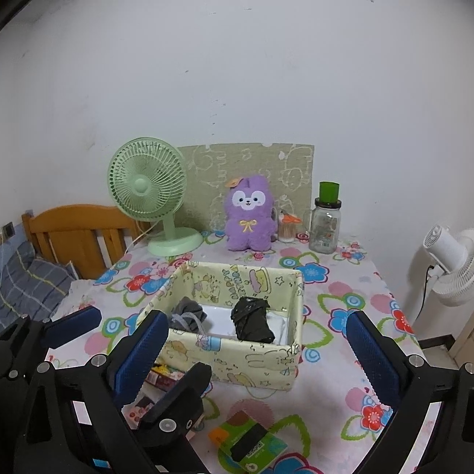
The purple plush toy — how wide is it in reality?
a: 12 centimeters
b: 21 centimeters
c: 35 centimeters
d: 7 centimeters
a
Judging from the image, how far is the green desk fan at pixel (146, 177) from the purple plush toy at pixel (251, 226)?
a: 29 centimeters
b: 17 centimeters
a
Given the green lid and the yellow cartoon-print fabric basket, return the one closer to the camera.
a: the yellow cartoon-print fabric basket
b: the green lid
a
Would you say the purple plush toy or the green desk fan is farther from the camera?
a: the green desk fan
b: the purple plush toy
b
